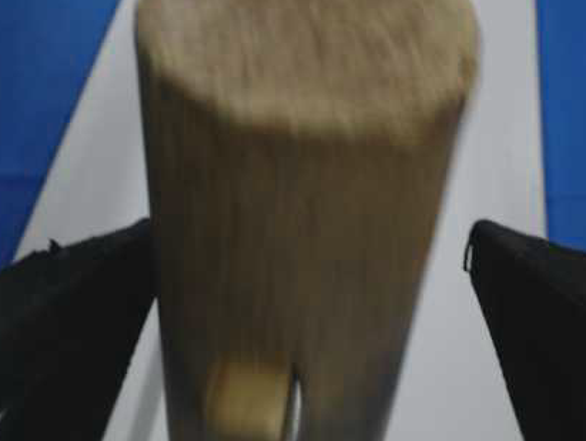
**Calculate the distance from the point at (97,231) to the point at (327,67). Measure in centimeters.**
~32.9 cm

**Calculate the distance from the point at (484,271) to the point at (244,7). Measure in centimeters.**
~7.6 cm

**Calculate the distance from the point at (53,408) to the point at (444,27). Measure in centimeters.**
~8.1 cm

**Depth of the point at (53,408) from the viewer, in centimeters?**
About 13.5 cm from the camera.

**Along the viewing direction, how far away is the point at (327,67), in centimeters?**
About 9.0 cm.

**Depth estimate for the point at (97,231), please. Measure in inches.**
Depth: 15.9 in.

